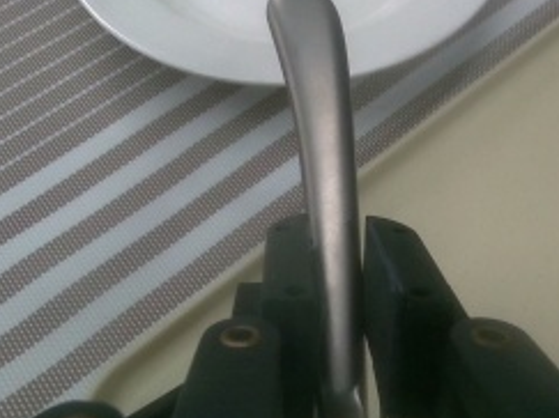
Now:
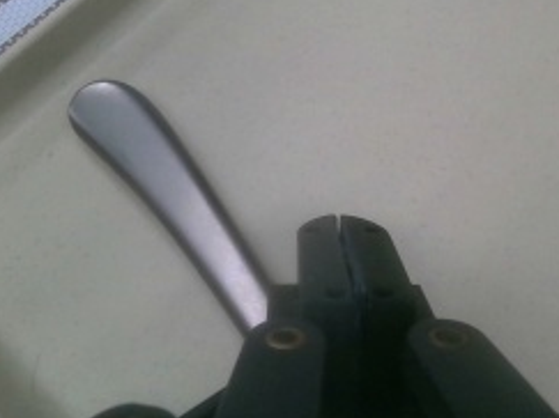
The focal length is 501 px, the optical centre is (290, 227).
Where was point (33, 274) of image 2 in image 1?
out of view
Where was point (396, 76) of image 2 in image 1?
hidden
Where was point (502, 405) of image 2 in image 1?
on the gripper
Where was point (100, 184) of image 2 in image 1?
hidden
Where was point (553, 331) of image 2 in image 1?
out of view
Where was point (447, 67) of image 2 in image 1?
hidden
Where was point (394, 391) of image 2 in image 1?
on the gripper
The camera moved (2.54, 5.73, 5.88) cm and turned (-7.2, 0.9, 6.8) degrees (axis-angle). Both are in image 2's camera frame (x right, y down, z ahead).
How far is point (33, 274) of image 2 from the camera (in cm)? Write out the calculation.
Match in image 1: out of view, so can't triangulate
Estimated depth ~ 11.9 cm
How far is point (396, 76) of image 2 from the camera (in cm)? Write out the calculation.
Match in image 1: hidden, so can't triangulate
Estimated depth ~ 13.1 cm
